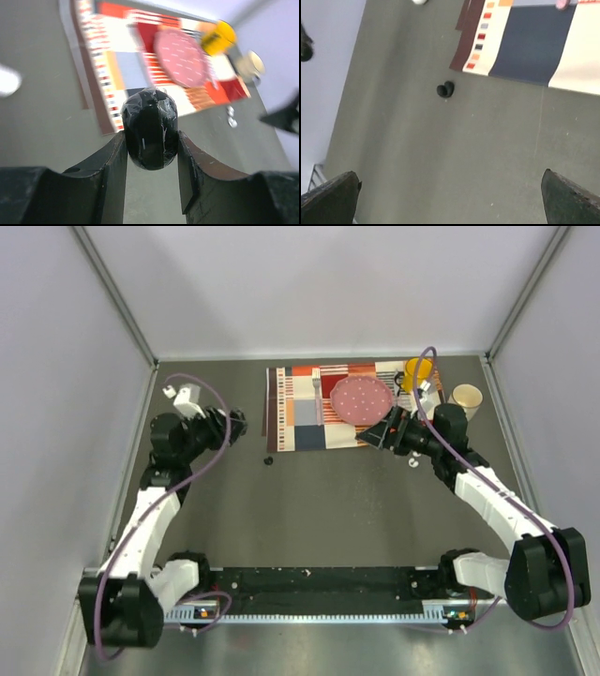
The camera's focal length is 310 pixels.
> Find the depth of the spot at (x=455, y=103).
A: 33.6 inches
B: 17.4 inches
B
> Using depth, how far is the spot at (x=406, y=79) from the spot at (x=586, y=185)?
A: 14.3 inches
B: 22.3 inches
A
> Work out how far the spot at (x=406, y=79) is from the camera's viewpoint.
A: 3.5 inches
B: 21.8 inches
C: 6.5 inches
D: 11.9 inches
B
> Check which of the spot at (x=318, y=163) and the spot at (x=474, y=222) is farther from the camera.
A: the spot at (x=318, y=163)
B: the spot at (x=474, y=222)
A
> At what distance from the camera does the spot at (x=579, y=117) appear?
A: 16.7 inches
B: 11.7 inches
B
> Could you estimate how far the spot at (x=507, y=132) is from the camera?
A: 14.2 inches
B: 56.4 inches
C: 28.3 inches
A
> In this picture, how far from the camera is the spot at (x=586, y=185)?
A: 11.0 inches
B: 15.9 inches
A
